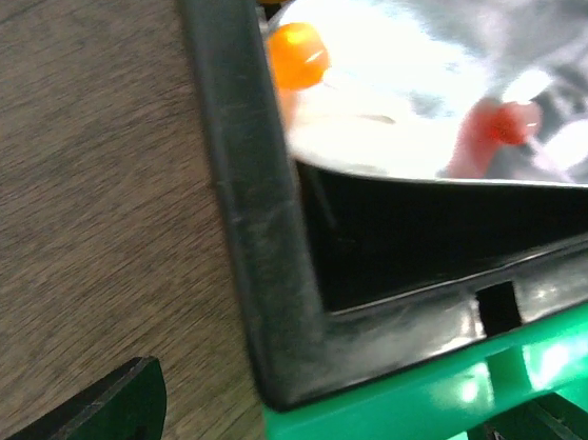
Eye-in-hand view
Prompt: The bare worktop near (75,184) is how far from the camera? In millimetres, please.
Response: The bare worktop near (75,184) sits about 118 mm away.

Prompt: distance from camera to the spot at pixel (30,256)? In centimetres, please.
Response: It's about 11.3 cm away.

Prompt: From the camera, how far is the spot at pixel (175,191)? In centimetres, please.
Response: 12.5 cm.

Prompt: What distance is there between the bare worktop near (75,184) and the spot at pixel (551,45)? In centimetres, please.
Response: Just about 13.5 cm.

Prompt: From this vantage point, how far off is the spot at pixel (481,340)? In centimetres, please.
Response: I'd say 5.7 cm.

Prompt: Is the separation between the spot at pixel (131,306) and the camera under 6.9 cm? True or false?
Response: False

